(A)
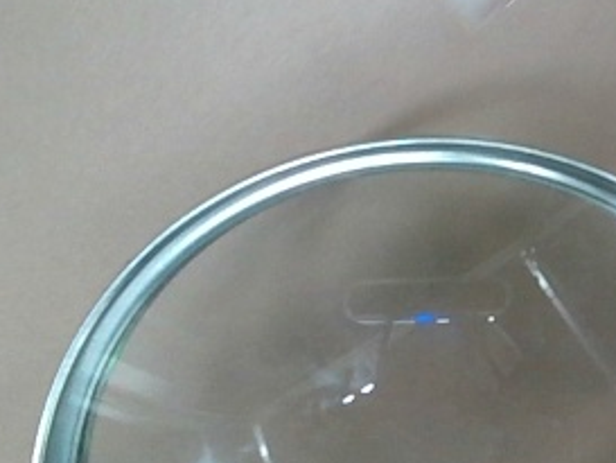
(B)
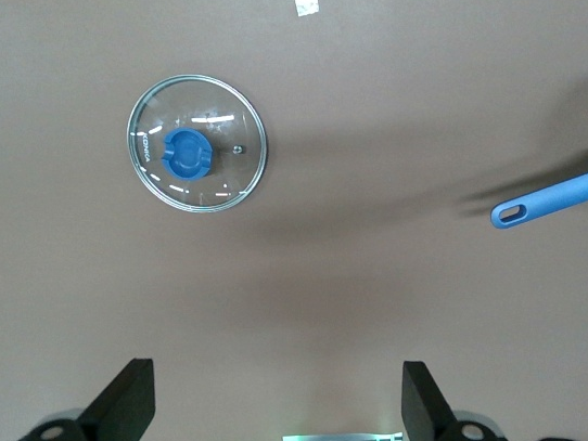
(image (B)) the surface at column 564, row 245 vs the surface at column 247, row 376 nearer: The surface at column 564, row 245.
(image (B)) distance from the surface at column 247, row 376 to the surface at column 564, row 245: 48.5 cm.
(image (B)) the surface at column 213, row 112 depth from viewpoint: 50.1 cm.
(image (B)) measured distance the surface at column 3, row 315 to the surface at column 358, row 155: 56.4 cm.
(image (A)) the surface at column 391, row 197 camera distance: 29.3 cm.
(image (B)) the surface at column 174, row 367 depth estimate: 64.9 cm.
